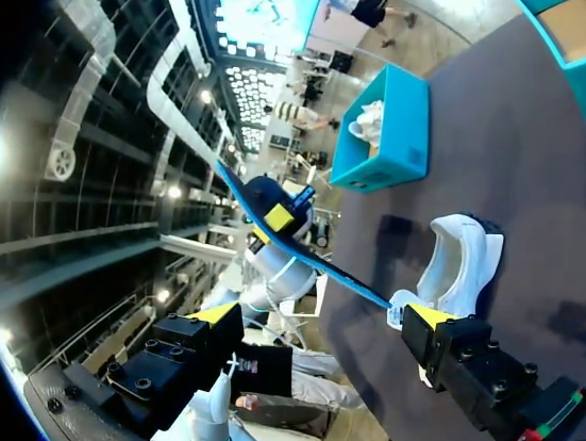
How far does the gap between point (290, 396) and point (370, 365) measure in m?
0.951

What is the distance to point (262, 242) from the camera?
344 mm

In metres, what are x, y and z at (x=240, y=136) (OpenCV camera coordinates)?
(-1.952, -3.005, 7.611)

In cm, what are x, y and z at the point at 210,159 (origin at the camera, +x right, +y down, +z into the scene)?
(-301.6, -216.8, 746.2)

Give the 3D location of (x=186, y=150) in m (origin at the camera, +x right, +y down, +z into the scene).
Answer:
(-3.613, -2.300, 6.661)

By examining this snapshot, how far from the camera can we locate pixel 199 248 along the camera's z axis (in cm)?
642.6

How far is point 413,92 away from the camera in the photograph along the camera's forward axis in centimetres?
46.3

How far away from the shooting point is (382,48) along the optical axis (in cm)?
277.2

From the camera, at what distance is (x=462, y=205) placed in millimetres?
336

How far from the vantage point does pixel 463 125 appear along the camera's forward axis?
343 mm

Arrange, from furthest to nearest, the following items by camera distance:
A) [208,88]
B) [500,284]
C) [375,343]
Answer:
[208,88]
[375,343]
[500,284]

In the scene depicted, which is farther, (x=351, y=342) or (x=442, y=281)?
(x=351, y=342)

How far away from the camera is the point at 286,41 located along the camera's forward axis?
1.293 meters

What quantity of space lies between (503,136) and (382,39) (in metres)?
4.177

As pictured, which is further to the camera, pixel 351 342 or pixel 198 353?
pixel 351 342

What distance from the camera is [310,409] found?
79.12 inches

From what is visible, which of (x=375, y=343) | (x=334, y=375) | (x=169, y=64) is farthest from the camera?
(x=169, y=64)

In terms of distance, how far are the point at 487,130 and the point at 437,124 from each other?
0.173 metres

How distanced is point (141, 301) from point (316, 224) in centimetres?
609.0

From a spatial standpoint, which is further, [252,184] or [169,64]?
[169,64]

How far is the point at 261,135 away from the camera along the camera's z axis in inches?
293.07

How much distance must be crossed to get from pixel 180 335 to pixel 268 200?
290mm

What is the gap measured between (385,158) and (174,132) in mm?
6912
